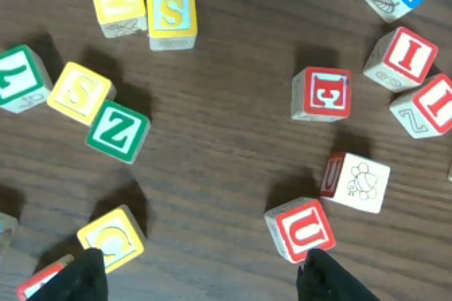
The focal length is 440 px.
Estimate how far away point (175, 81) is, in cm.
29.8
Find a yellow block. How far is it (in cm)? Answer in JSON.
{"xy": [110, 234], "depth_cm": 25.4}
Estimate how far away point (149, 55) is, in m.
0.299
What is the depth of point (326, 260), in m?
0.085
